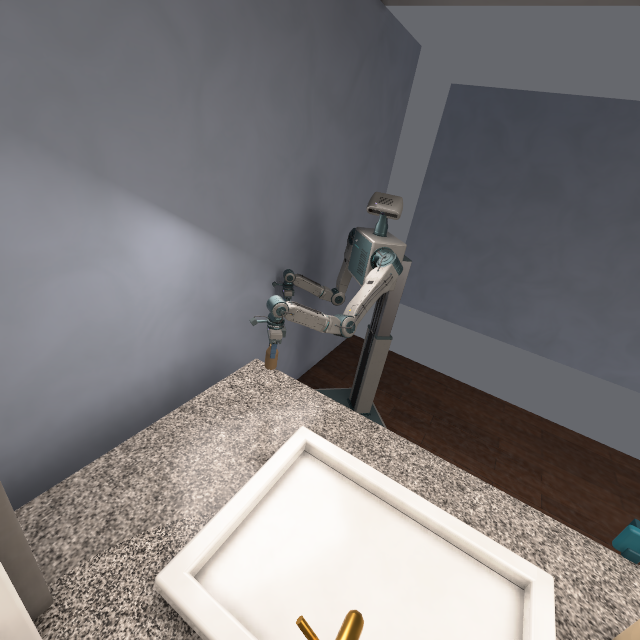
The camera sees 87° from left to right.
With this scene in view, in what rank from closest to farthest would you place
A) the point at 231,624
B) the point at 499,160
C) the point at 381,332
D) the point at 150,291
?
the point at 231,624 < the point at 150,291 < the point at 381,332 < the point at 499,160

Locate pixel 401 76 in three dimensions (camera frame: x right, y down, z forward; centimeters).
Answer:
(62.5, -186.8, 258.6)

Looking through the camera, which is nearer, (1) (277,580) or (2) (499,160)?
(1) (277,580)

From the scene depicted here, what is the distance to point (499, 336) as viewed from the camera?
4.411m

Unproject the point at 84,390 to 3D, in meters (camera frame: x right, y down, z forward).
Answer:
(-0.916, 0.274, 1.311)

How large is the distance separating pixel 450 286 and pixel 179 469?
416.6 centimetres

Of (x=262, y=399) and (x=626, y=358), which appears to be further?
(x=626, y=358)

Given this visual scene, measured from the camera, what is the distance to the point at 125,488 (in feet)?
3.425

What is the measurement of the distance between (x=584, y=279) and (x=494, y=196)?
1.353 meters

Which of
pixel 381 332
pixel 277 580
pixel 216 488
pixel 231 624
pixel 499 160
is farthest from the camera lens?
pixel 499 160

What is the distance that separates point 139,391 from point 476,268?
13.274ft

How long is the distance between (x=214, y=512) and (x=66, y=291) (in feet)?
2.830

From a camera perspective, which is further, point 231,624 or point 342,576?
point 342,576

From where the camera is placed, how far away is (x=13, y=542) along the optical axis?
64.1 centimetres

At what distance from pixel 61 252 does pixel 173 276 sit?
1.448 feet

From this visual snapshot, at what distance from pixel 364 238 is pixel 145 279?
107.9cm

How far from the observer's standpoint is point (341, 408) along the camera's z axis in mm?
1512

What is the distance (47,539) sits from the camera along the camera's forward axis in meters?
0.893

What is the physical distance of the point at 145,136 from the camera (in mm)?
1151

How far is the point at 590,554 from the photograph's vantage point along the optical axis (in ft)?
3.608

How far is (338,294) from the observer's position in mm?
2191

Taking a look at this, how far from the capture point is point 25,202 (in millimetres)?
944

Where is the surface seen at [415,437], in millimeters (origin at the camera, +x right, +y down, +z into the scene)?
(755, 929, 2667)
